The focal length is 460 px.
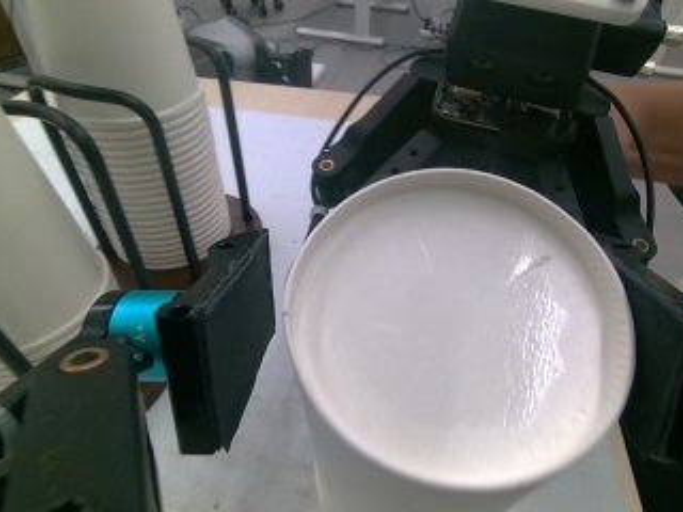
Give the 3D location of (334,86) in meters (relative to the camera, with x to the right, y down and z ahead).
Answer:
(-0.030, -0.774, 2.117)

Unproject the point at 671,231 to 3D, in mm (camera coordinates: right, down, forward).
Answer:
(1033, -77, 1369)

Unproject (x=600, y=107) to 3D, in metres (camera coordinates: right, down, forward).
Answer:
(0.089, -0.051, 0.152)

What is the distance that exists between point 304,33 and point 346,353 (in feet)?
9.391

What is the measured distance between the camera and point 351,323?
0.076 metres

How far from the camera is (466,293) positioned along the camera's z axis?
0.078 metres

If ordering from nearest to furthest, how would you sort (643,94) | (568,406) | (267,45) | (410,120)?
(568,406), (410,120), (643,94), (267,45)

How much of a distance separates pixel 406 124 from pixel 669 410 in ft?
0.418

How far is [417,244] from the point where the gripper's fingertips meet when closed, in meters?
0.028

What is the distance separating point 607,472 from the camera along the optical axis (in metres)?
0.213

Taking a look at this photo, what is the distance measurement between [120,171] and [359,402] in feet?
0.727

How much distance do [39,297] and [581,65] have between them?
0.214 meters

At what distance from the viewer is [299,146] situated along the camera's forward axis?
441 millimetres

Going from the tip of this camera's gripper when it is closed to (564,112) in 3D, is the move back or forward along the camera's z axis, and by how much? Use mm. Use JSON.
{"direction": "forward", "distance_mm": 37}

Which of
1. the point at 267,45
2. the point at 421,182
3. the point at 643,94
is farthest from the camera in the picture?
the point at 267,45

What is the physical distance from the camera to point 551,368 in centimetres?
7.0

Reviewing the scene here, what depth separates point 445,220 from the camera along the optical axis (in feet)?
0.277

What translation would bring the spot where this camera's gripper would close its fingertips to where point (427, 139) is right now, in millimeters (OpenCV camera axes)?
(12, -42, 48)

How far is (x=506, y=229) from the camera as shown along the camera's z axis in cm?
8.2

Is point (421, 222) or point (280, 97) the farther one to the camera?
point (280, 97)

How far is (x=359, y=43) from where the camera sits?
2556mm

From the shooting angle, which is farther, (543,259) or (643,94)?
(643,94)

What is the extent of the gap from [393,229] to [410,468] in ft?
0.132

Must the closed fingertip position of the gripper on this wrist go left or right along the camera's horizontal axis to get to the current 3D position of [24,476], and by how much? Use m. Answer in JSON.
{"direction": "left", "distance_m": 0.049}

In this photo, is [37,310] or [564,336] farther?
[37,310]

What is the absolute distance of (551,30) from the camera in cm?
12.0

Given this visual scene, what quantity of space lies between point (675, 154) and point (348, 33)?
8.657 feet
